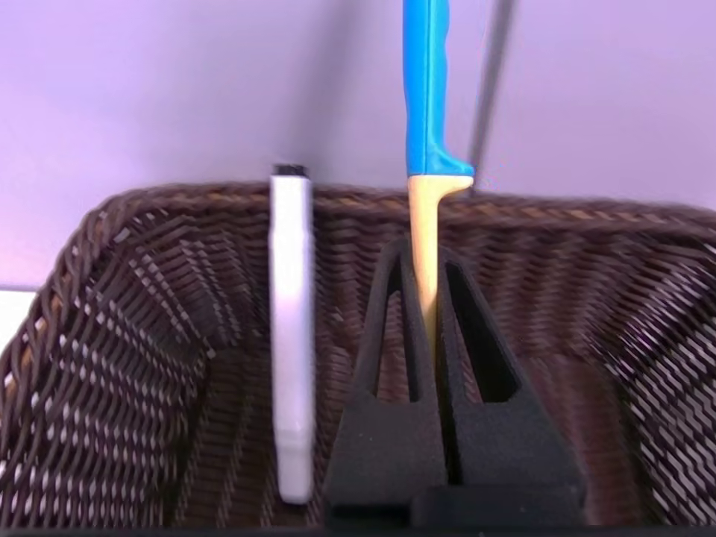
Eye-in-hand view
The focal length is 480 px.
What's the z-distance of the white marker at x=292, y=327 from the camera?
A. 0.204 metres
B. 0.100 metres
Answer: A
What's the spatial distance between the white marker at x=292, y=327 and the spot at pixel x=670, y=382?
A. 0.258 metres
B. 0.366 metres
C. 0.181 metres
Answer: C
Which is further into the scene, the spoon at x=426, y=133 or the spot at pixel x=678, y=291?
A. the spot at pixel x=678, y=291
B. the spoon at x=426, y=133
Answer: A
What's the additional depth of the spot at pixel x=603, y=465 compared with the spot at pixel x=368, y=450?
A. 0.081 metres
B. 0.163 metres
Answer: B
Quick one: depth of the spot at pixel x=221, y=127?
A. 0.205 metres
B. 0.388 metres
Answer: A
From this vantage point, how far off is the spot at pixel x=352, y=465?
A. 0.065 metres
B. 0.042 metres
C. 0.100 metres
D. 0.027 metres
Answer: A
